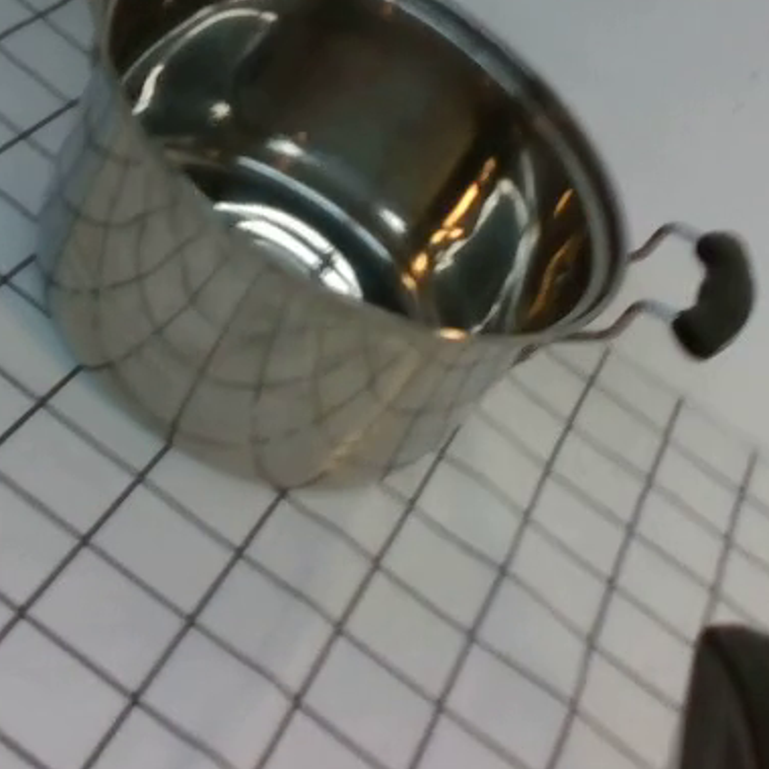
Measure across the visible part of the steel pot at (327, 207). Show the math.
Actual size ~ 23.1 cm
Opposite edges: (155, 425), (483, 30)
Apparent size = sqrt((483 - 155)**2 + (425 - 30)**2) = 513 px
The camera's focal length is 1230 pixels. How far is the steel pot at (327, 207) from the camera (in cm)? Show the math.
Distance = focal length * actual size / apparent size = 1230 * 23.1 / 513 = 55.4 cm
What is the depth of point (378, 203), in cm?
60.2
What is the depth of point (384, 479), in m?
0.55
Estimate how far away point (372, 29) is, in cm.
55.4
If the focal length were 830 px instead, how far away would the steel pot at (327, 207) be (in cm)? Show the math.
Distance = focal length * actual size / apparent size = 830 * 23.1 / 513 = 37.4 cm
